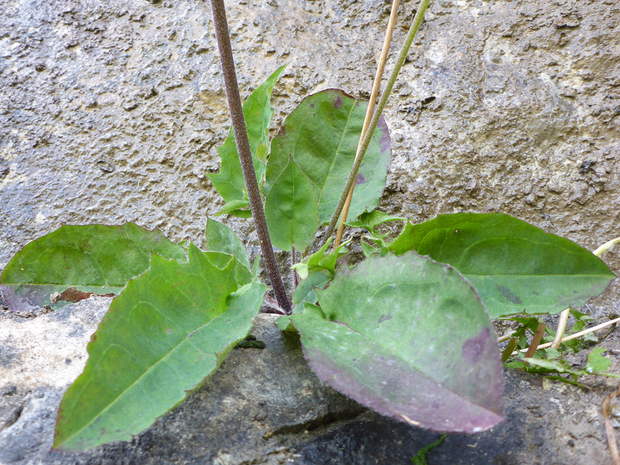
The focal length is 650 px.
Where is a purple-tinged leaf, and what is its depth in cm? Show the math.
Pixel: (407, 344)
Edges: (318, 292), (500, 398)
Size in the image = √((500 - 318)² + (398 - 292)²) = 211 px
Physical size ≈ 6.3 cm
Distance = focal length × physical size / size in the image = 650 × 6.3 / 211 = 19.4 cm
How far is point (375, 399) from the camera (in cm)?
18.4
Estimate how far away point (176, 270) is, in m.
0.215
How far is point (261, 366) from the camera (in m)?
0.228
